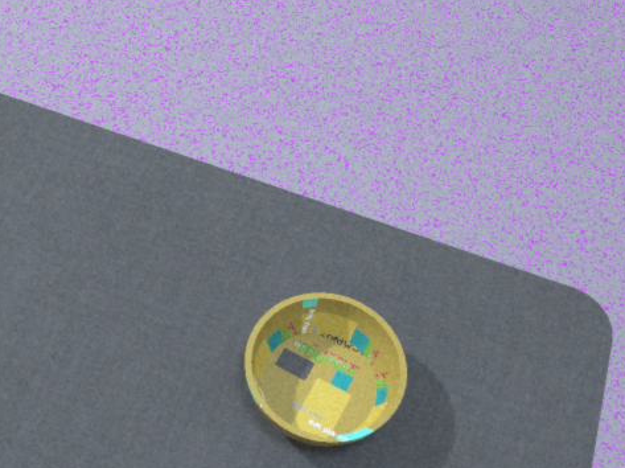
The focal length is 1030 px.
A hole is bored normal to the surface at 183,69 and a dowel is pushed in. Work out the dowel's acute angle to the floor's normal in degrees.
0

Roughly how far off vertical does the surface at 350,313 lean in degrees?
14

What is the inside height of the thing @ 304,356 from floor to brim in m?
0.016

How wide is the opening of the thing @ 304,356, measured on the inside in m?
0.051

